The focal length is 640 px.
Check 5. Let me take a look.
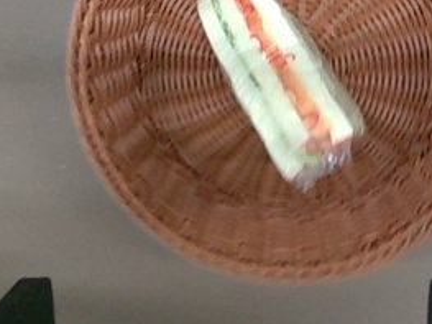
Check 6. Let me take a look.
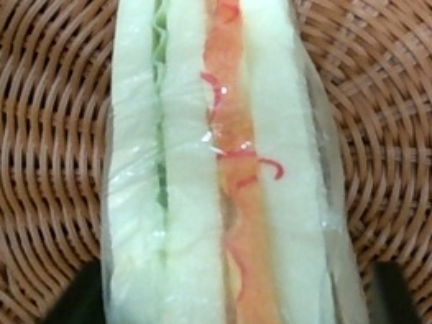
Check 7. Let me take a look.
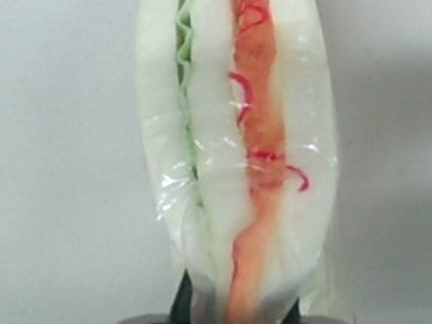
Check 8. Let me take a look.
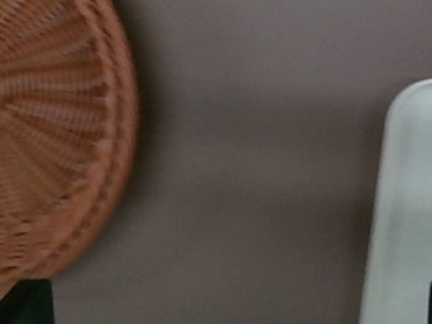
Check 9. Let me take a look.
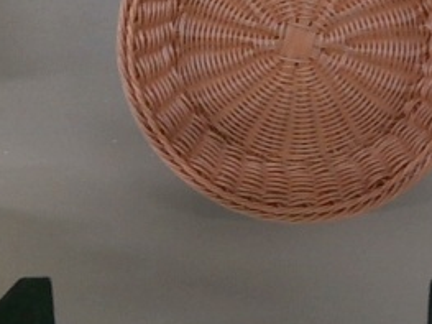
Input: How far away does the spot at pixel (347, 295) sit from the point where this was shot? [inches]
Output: 24.1
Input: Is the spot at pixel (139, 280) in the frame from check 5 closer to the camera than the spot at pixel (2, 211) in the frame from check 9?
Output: Yep.
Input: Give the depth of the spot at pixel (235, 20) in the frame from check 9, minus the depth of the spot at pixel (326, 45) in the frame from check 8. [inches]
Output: 4.1
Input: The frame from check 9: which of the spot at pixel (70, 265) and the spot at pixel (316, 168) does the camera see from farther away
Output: spot at pixel (70, 265)
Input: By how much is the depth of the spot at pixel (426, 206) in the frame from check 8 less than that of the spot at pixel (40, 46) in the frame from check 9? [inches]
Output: 5.5
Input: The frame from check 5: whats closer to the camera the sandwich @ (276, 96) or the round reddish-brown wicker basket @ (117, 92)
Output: sandwich
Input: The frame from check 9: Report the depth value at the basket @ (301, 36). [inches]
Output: 21.1
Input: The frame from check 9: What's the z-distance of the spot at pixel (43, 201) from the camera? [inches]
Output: 24.8
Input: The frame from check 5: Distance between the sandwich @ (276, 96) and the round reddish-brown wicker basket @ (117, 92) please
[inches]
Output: 5.5
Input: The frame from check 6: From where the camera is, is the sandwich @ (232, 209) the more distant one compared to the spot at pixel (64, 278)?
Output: Nope.
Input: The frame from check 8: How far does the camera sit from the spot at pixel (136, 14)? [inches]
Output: 18.1
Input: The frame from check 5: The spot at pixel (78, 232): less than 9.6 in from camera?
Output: Nope.
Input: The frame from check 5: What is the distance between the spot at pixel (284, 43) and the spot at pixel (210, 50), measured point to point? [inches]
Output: 3.5
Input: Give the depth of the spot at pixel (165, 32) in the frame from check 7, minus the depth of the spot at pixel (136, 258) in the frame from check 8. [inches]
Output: -14.5
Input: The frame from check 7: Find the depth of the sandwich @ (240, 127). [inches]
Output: 5.2
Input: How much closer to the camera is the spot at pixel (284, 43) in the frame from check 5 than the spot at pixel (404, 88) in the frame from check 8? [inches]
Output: 2.4
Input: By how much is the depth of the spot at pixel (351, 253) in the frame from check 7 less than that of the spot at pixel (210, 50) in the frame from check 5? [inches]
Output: 7.2
